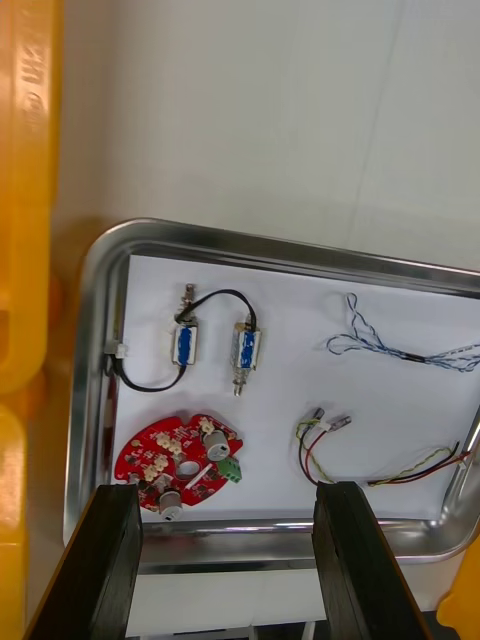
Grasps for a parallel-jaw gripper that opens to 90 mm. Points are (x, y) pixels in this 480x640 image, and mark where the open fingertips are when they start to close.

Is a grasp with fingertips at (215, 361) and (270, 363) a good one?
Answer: Yes

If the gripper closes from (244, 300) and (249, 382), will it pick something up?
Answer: No

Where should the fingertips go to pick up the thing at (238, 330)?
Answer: [[217, 350], [270, 352]]

